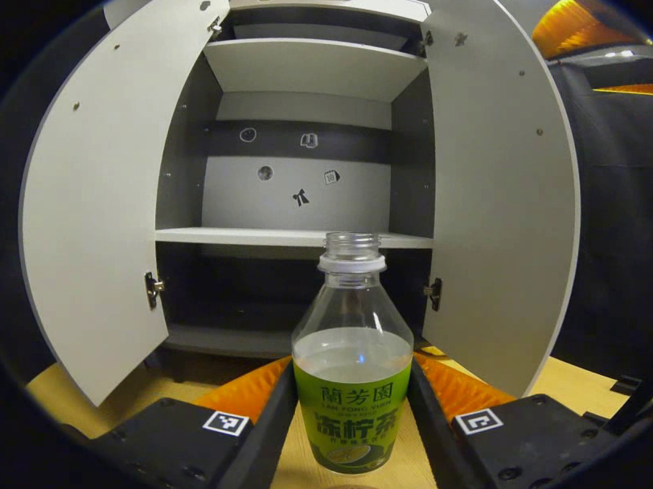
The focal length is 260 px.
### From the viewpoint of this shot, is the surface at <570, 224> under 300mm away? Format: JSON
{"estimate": true}

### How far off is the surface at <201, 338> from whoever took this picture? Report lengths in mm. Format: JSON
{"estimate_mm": 394}

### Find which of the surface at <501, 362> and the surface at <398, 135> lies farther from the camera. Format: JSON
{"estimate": "surface at <398, 135>"}

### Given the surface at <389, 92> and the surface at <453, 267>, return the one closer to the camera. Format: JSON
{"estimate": "surface at <453, 267>"}

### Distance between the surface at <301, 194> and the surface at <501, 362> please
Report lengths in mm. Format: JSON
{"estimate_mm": 589}

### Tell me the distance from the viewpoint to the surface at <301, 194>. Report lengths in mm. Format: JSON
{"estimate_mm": 647}

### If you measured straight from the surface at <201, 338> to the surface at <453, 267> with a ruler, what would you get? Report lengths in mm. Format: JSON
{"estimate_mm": 444}

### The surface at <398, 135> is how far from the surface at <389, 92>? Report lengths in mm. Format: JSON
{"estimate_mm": 155}

